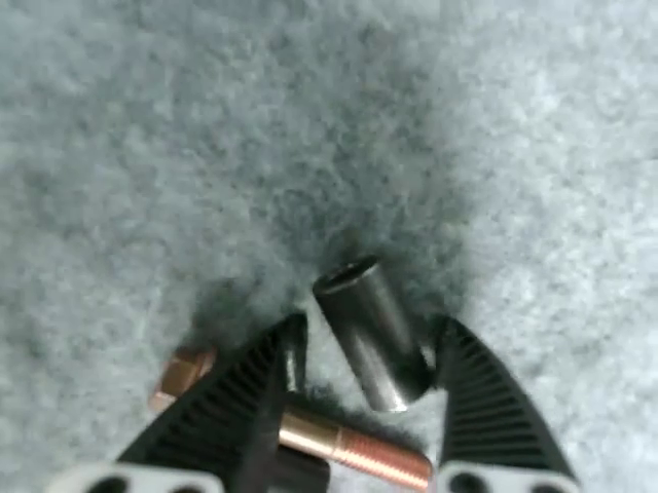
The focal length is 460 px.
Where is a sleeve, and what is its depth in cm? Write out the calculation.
Pixel: (371, 334)
Endpoints: (345, 353), (411, 320)
Apparent size = √((411 − 345)² + (353 − 320)²) = 74 px
Actual size ≈ 1.9 cm
Depth = focal length × actual size / apparent size = 460 × 1.9 / 74 = 11.8 cm
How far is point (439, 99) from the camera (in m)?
0.12
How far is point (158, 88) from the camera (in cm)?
11.7
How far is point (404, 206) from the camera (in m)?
0.12
